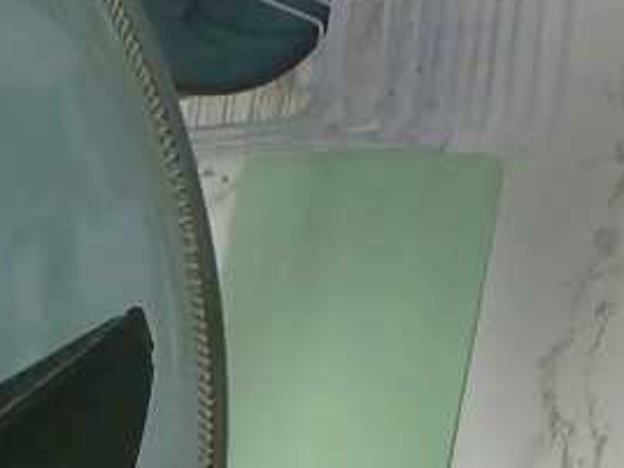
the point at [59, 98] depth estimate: 23.3 cm
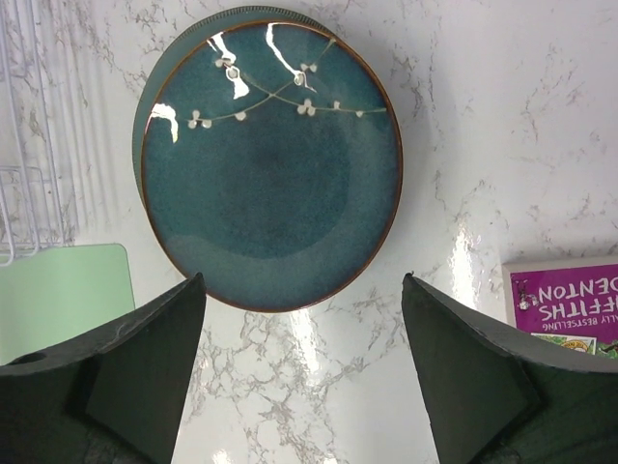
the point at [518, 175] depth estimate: 26.5 cm
